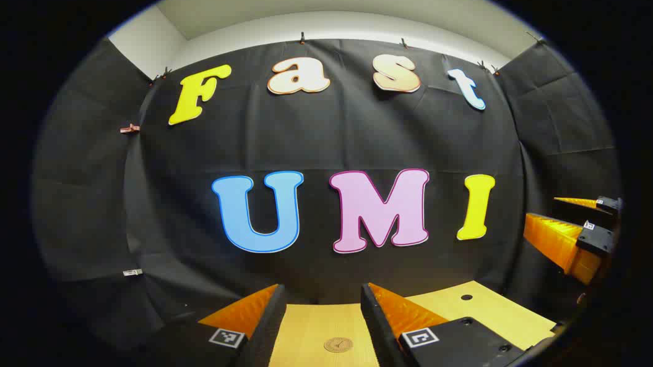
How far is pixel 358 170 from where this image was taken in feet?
2.143

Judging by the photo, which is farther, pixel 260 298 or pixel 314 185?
pixel 314 185

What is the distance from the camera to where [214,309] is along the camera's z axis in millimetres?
610

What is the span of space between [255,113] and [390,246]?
0.748 metres

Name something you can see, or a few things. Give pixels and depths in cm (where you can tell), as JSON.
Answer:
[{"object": "pale wooden table", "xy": [306, 354]}, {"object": "small round brown coaster", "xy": [338, 345], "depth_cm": 42.4}]

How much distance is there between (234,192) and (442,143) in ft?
2.586

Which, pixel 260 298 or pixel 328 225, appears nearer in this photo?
pixel 260 298

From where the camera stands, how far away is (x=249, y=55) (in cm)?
71.7

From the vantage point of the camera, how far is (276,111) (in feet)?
2.225

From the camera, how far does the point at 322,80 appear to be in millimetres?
694

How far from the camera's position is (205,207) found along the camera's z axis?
633 millimetres

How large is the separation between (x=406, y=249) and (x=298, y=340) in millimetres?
539

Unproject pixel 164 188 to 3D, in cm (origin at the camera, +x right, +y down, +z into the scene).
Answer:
(-67.9, 0.5, 63.1)

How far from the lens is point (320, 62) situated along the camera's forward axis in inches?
27.88

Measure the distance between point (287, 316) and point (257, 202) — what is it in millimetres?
535

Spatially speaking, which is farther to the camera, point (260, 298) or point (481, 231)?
point (481, 231)

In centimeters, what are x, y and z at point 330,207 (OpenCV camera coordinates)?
(1.2, 9.1, 64.8)

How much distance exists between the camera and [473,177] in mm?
622
